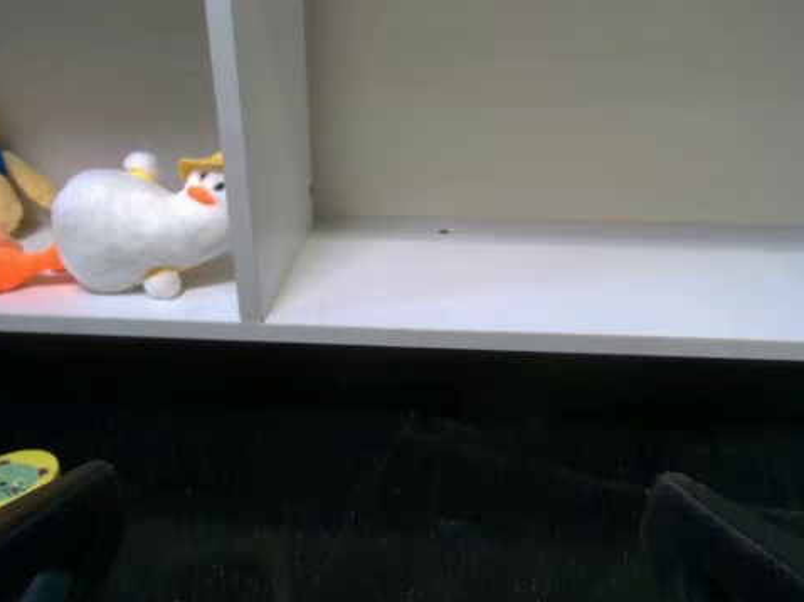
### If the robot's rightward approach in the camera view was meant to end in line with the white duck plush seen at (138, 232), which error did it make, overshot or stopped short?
overshot

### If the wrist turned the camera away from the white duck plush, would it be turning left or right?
right

